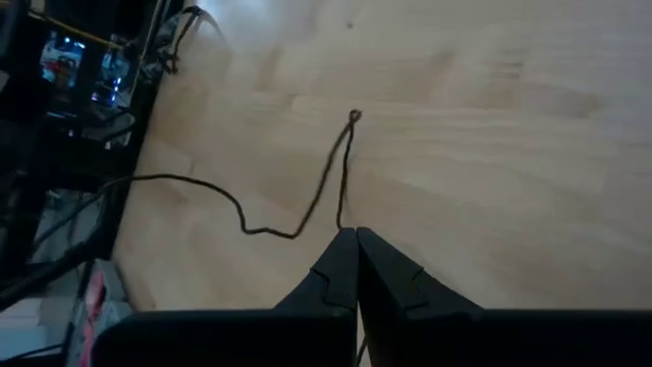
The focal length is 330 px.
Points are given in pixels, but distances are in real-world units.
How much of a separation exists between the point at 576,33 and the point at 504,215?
0.08m

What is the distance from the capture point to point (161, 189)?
44.0cm

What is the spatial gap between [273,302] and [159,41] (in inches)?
19.38

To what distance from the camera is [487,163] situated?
0.475ft

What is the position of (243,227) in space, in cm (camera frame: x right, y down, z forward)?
(-7.2, 3.5, 27.7)

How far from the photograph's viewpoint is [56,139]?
482 mm

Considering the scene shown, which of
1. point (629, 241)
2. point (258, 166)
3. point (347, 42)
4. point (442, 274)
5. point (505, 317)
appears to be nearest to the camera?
point (505, 317)

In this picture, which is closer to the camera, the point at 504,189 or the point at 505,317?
the point at 505,317

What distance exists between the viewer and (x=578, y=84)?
0.13m

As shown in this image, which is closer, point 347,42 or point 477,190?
point 477,190

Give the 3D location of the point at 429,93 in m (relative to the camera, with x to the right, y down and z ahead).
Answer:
(0.052, -0.048, 0.174)

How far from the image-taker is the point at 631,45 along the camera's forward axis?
11.7 cm

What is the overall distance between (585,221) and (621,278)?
0.80 inches

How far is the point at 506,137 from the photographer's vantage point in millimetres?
141

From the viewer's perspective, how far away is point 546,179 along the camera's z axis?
0.13 metres

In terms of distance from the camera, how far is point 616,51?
4.72 inches

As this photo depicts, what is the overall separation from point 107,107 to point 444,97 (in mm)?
578
